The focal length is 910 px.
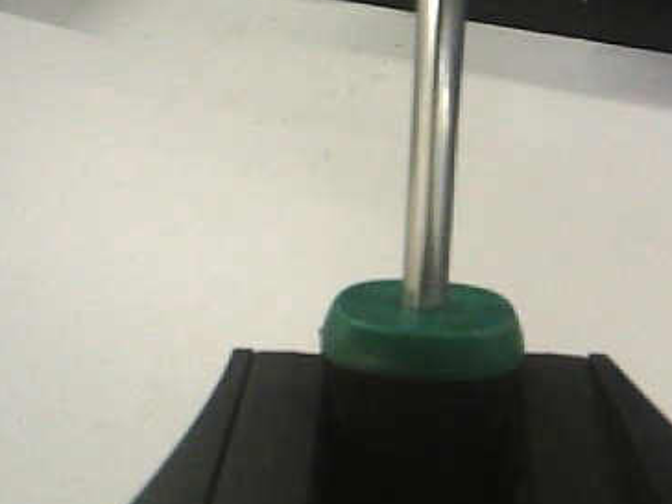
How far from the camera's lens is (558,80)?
27.42 inches

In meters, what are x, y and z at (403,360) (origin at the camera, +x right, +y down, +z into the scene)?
(0.007, 0.012, 0.101)

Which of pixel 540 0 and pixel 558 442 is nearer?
pixel 558 442

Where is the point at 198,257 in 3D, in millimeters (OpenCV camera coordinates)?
(-93, 3, 637)

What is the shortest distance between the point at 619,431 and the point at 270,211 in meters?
0.571

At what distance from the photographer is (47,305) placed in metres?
0.629

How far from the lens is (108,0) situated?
0.832m

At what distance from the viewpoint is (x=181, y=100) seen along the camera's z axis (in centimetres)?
73.8

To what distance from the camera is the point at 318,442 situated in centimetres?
9.1

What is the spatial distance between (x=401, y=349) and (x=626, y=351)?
47.9 cm

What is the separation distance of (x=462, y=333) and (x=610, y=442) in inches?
0.79

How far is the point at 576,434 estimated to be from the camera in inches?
3.57

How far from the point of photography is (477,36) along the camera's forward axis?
73.2cm

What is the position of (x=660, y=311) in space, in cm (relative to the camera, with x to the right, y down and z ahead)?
(20.2, 3.7, 56.2)

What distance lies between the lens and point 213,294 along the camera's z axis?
61.6 centimetres

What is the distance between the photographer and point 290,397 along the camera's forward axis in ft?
0.326

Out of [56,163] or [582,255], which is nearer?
[582,255]

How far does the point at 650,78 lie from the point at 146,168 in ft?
1.280

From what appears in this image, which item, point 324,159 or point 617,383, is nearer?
point 617,383

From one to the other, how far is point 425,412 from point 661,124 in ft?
2.010

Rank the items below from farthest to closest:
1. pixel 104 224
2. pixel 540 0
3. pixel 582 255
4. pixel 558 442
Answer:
pixel 540 0, pixel 104 224, pixel 582 255, pixel 558 442

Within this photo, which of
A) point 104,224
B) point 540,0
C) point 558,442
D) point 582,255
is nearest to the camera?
point 558,442

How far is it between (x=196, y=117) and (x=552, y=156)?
0.278m
